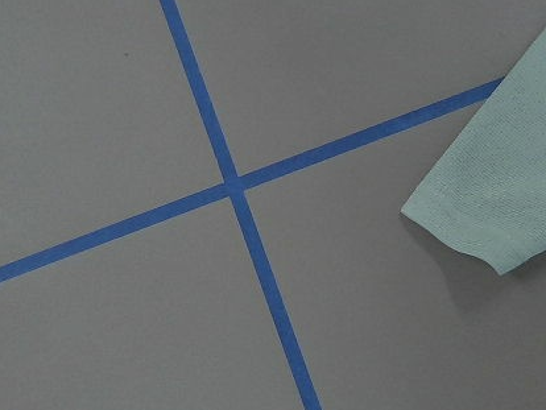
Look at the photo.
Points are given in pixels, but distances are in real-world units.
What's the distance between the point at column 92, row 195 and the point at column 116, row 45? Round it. 4 inches
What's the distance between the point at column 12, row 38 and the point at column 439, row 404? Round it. 15 inches
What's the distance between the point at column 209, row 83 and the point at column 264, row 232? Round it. 4 inches
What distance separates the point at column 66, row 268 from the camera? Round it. 16 inches
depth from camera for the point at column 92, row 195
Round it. 17 inches
